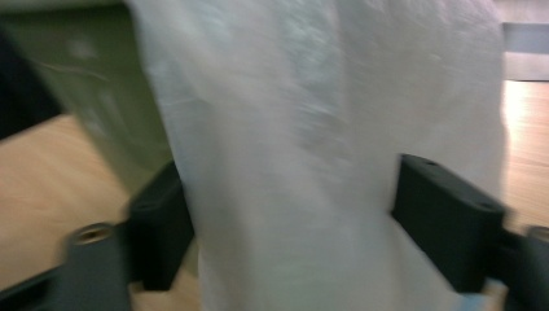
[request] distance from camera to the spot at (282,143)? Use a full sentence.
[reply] The distance between the lens and the spot at (282,143) is 8.2 centimetres.
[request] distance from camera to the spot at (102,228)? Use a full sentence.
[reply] The distance between the lens and the spot at (102,228) is 6.3 centimetres.
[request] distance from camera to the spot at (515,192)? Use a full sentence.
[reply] The distance between the lens and the spot at (515,192) is 25.3 centimetres.
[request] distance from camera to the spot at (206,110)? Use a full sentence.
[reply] The distance between the lens and the spot at (206,110) is 7.7 centimetres.
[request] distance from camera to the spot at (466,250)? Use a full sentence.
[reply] The distance between the lens and the spot at (466,250) is 6.9 centimetres.
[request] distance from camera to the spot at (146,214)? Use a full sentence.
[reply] The distance between the lens and the spot at (146,214) is 6.5 centimetres.
